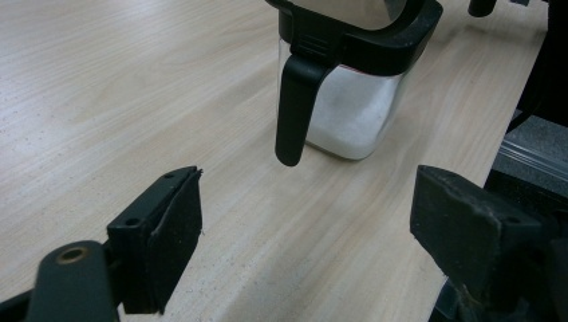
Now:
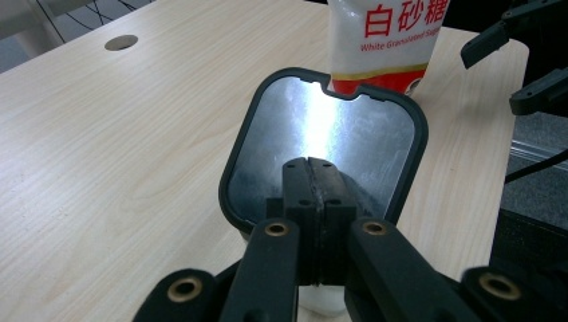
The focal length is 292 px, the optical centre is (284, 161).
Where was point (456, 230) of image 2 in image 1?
[471, 122]
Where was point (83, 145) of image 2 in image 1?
[115, 22]
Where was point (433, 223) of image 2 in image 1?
[450, 114]
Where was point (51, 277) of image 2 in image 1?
[79, 106]
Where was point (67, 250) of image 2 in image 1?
[95, 91]
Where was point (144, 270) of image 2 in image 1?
[168, 112]
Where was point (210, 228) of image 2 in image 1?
[236, 92]
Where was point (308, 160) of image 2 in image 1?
out of view
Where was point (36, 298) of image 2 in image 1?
[65, 119]
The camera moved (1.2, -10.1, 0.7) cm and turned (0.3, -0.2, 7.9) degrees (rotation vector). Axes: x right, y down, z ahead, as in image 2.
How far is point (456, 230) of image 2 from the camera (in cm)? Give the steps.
Same point in image 1: (471, 122)
Lens distortion: small
Corrected for the turn = (471, 122) rotated by (-0.3, 0.2, -7.9) degrees = (465, 98)
Parallax in y = 98 − 230 = -132 px
Pixels from centre = 98 − 161 = -63 px
Depth = (focal length × move down − pixels from centre × move ahead) ÷ parallax = (292 × (-10.1) − (-63) × 0.7) ÷ (-132) = (-2949.2 − (-44.1)) ÷ (-132) = -2905.1 ÷ (-132) = 22.0 cm
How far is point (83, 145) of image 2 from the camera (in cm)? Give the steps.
Same point in image 1: (115, 22)
Lens distortion: small
Corrected for the turn = (115, 22) rotated by (-0.3, 0.2, -7.9) degrees = (99, 48)
Parallax in y = 48 − 145 = -97 px
Pixels from centre = 48 − 161 = -113 px
Depth = (focal length × move down − pixels from centre × move ahead) ÷ parallax = (292 × (-10.1) − (-113) × 0.7) ÷ (-97) = (-2949.2 − (-79.1)) ÷ (-97) = -2870.1 ÷ (-97) = 29.6 cm
